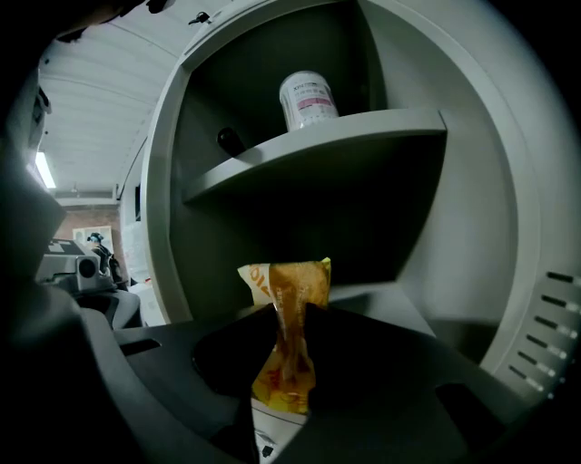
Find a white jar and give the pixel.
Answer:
(309, 99)

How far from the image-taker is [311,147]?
9.3 centimetres

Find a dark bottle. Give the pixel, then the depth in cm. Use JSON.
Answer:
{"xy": [229, 140], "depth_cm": 9.7}

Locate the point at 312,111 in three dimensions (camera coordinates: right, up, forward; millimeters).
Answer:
(18, 102, 89)

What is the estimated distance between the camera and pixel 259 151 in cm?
10.7

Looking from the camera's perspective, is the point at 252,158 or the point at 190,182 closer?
the point at 252,158

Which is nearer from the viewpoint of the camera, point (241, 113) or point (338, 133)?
point (338, 133)

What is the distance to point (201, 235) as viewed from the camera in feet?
0.577

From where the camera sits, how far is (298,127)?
0.317ft

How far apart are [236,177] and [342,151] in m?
0.111

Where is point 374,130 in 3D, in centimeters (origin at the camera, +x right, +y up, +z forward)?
(5.9, 7.4, 7.4)

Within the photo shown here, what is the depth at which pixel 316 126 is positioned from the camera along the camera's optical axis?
0.288 ft

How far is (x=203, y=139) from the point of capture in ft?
0.600

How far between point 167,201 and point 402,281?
351 millimetres

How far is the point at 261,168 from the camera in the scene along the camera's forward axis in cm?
11.4

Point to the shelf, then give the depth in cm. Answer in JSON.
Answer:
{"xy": [318, 146], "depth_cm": 9.2}

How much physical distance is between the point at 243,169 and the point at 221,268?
0.156 meters

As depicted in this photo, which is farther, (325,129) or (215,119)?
(215,119)

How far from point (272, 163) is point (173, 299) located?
0.599 feet

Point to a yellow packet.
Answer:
[289,281]

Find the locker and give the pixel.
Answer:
[535,227]

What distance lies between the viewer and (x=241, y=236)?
25.0 centimetres
